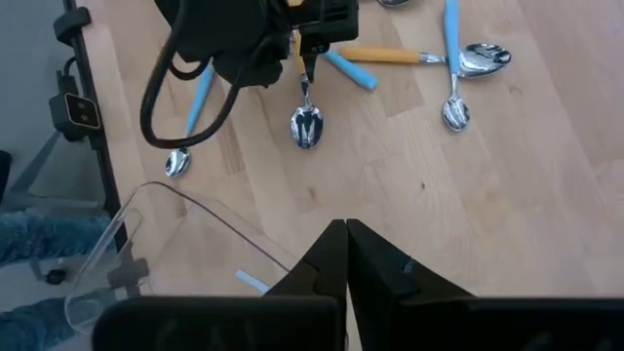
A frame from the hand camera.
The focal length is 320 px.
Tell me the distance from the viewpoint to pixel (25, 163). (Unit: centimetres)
about 144.9 centimetres

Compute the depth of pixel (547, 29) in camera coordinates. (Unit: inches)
about 14.1 inches

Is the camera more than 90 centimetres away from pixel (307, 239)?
no

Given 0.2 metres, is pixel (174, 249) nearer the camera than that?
no

